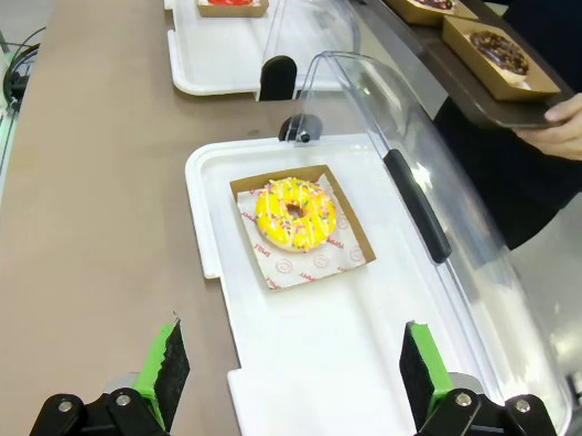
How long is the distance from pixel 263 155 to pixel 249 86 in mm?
135

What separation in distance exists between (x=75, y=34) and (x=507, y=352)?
32.05 inches

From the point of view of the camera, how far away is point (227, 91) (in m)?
0.560

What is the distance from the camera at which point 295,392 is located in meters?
0.364

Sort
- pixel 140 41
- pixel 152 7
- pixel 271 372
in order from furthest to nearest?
pixel 152 7
pixel 140 41
pixel 271 372

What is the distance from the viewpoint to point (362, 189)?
1.712ft

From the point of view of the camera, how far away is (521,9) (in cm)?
50.6

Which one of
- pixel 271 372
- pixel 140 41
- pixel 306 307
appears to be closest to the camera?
pixel 271 372

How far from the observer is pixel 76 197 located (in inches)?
17.54

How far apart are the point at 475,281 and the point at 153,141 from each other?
1.414 feet

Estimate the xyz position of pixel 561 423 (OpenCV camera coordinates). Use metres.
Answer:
(0.202, 0.151, 0.219)

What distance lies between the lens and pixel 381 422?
0.361 m

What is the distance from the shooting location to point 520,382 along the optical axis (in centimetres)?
23.9

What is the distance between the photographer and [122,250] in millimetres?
421

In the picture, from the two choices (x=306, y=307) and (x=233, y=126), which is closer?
(x=306, y=307)

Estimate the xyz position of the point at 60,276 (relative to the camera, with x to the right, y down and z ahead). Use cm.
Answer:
(-25.5, 6.5, 38.8)

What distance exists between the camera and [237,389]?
1.125 ft

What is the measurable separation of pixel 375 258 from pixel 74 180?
383mm

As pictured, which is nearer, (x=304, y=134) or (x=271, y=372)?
(x=271, y=372)

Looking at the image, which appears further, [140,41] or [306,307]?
[140,41]

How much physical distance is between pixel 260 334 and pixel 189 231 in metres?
0.146

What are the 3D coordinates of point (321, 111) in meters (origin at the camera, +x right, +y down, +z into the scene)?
(0.038, -0.132, 0.484)

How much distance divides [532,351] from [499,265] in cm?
7.5
